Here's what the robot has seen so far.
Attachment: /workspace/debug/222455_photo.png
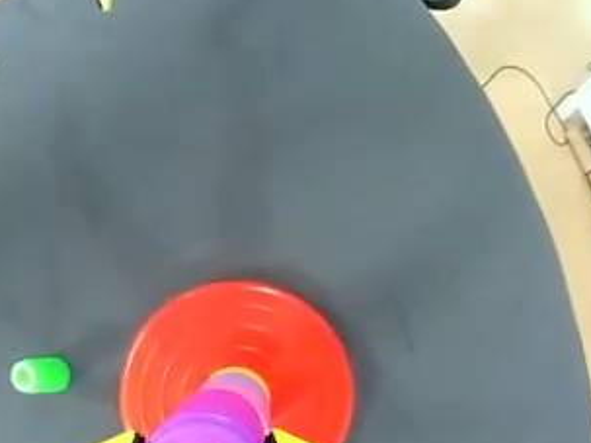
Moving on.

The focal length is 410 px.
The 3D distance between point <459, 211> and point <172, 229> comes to 24.1 cm.
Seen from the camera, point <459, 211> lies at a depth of 33.9 cm.
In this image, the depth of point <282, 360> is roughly 27.0 cm.
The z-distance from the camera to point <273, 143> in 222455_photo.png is 34.5 cm.
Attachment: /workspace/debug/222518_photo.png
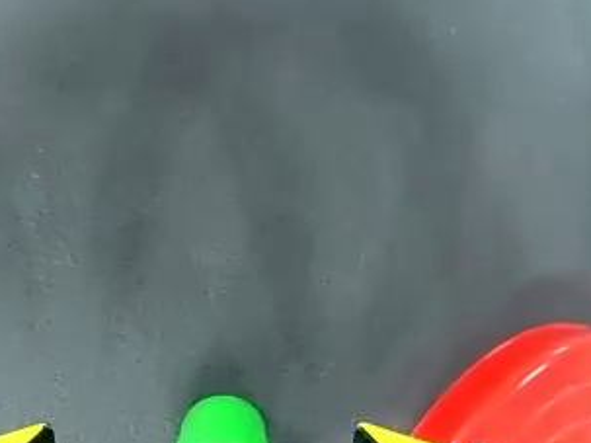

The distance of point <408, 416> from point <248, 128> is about 11.1 cm.
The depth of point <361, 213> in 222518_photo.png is 13.6 cm.
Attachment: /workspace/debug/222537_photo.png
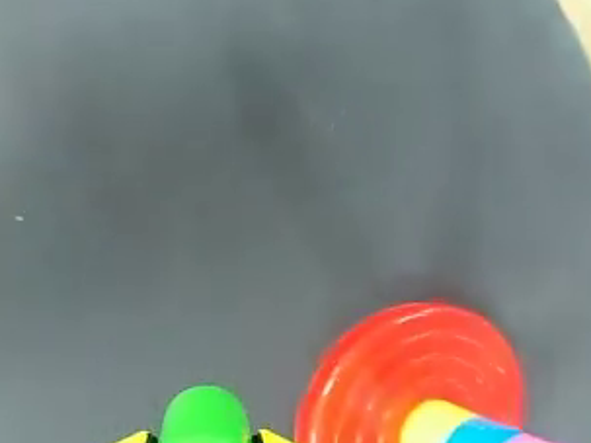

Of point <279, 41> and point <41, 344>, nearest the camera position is point <41, 344>.
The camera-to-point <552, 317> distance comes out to 28.6 cm.
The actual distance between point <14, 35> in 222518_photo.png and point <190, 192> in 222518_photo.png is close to 11.2 cm.
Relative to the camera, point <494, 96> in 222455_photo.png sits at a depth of 130.1 cm.
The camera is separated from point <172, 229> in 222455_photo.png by 31.6 cm.
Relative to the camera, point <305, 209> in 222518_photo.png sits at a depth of 13.4 cm.
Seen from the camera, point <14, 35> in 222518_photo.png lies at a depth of 13.6 cm.
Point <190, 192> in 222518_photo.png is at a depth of 13.1 cm.
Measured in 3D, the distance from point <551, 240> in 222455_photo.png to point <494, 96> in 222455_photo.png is 116.7 cm.
